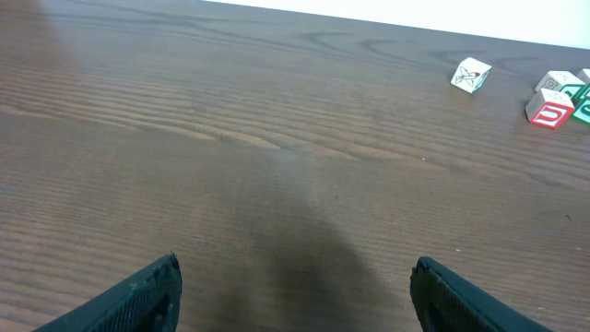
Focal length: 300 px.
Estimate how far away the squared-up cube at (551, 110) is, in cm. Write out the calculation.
Physical size ≈ 4.0 cm
Edges: (534, 97), (564, 120)
Size in pixels = √((564 - 534)² + (120 - 97)²) = 38 px
Depth = focal length · physical size / size in pixels = 300 · 4.0 / 38 = 31.6 cm
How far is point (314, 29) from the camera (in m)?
0.471
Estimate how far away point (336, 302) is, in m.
0.189
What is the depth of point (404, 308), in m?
0.190
